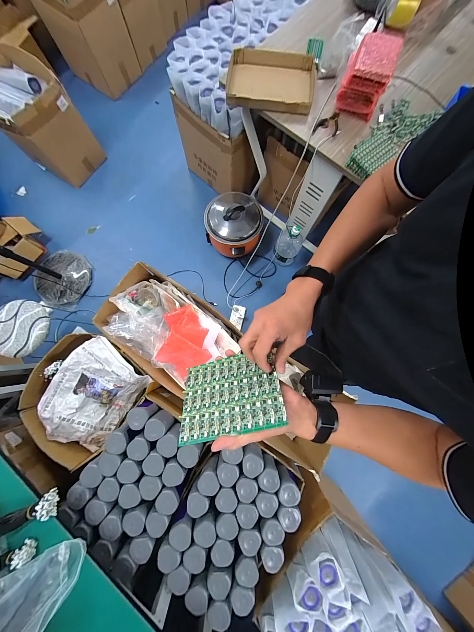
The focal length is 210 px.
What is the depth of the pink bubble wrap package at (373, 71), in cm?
84.8
